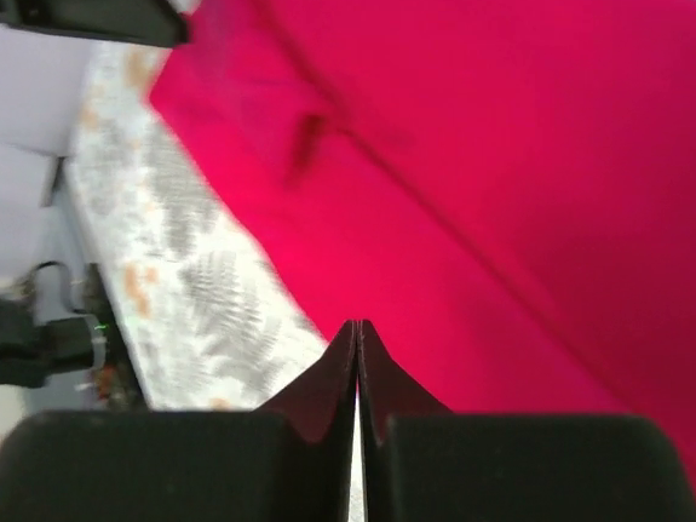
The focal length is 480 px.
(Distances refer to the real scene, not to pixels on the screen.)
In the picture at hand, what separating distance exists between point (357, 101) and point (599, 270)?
0.151 meters

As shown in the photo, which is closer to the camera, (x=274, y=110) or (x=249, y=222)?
(x=274, y=110)

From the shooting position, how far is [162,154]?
44.5cm

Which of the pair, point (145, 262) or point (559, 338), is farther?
point (145, 262)

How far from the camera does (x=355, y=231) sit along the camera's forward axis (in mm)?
262

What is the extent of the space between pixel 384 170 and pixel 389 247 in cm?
4.0

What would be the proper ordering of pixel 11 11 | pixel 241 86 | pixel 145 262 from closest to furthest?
pixel 11 11, pixel 241 86, pixel 145 262

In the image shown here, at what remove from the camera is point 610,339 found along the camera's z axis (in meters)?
0.172

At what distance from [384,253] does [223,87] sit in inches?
7.09

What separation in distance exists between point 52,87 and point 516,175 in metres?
0.629

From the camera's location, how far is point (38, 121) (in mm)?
629

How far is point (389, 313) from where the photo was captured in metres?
0.246

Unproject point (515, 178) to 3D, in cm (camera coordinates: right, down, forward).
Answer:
(6.9, -3.4, 19.5)

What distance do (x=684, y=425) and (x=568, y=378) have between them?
40 millimetres

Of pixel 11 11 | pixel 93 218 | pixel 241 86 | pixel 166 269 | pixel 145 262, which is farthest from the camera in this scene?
pixel 93 218

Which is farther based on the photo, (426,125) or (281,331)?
(281,331)

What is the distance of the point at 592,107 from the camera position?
0.173 metres

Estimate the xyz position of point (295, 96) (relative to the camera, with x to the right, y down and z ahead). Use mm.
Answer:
(-31, -99, 288)

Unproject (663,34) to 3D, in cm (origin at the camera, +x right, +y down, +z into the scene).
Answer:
(10.6, -7.6, 15.6)

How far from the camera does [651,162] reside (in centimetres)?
15.9

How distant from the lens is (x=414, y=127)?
231mm

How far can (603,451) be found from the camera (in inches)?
1.23

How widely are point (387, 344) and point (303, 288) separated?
7.3 cm
